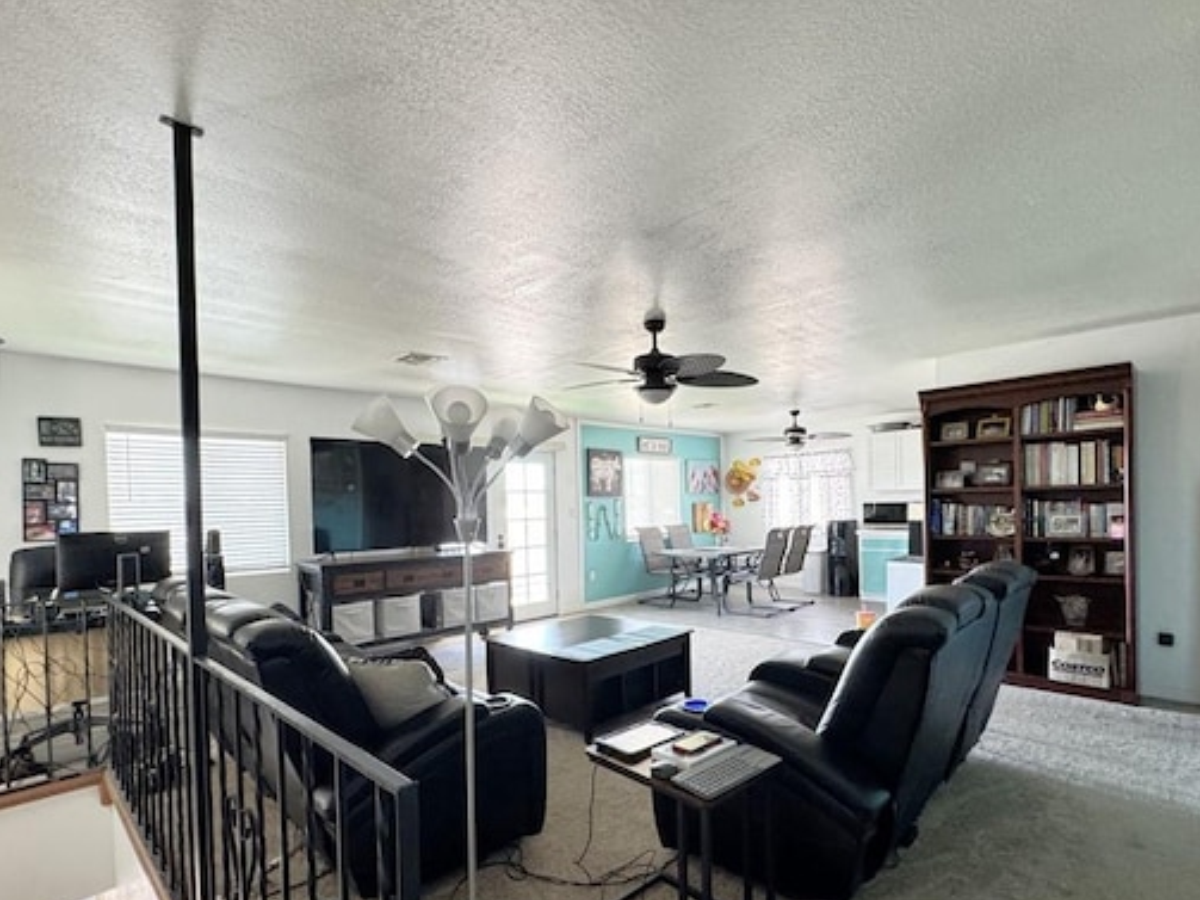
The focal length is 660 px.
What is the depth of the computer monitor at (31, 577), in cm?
345.7
